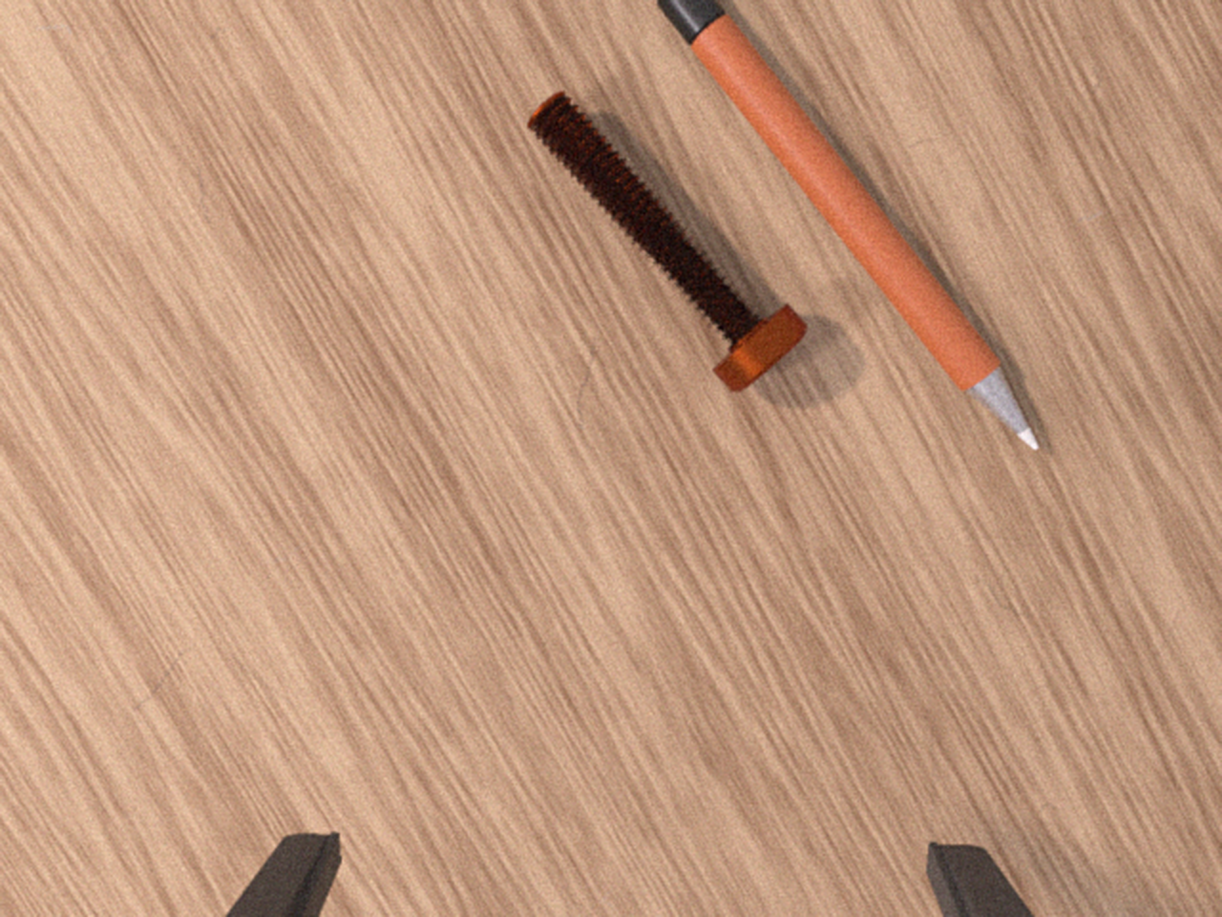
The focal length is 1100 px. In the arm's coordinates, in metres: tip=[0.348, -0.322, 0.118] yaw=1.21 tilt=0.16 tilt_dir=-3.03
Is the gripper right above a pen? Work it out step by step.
Pen: pixel (846, 205)
Where the gripper would land: (672, 596)
Offset right in the picture ~ 0.039 m
Offset up in the picture ~ 0.093 m
Picture right, in the arm's axes = (cos(yaw), sin(yaw)) = (cos(1.21), sin(1.21)) = (0.353, 0.936)
Picture up, in the arm's axes = (-sin(yaw), cos(yaw)) = (-0.936, 0.353)
Move = offset right * picture right + offset up * picture up = 0.039 * (0.353, 0.936) + 0.093 * (-0.936, 0.353) = (-0.073, 0.069) m
Goal = tip + move = (0.348, -0.322) + (-0.073, 0.069) = (0.275, -0.253) m
Distance to move = sqrt((-0.073)**2 + 0.069**2) = 0.100 m
Lined up (within 0.02 m)? 0.100 >= 0.02, so no
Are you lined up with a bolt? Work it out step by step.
Bolt: pixel (667, 243)
Where the gripper would land: (672, 596)
Offset right in the picture ~ -0.001 m
Offset up in the picture ~ 0.084 m
Picture right, in the arm's axes = (cos(yaw), sin(yaw)) = (cos(1.21), sin(1.21)) = (0.353, 0.936)
Picture up, in the arm's axes = (-sin(yaw), cos(yaw)) = (-0.936, 0.353)
Move = offset right * picture right + offset up * picture up = -0.001 * (0.353, 0.936) + 0.084 * (-0.936, 0.353) = (-0.079, 0.029) m
Goal = tip + move = (0.348, -0.322) + (-0.079, 0.029) = (0.269, -0.293) m
Distance to move = sqrt((-0.079)**2 + 0.029**2) = 0.084 m
Lined up (within 0.02 m)? 0.084 >= 0.02, so no
